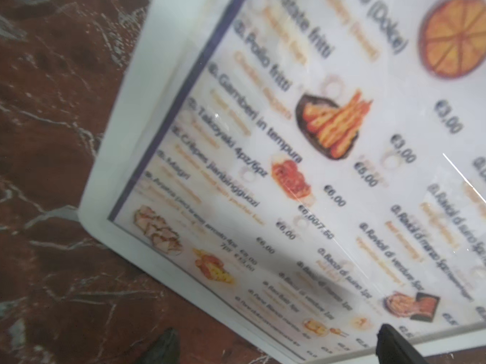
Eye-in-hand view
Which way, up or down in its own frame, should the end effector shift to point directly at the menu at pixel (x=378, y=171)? up
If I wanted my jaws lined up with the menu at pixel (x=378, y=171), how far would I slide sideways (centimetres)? right by 3.3
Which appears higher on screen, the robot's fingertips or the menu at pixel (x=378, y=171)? the menu at pixel (x=378, y=171)
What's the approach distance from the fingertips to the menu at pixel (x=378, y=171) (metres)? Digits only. 0.013
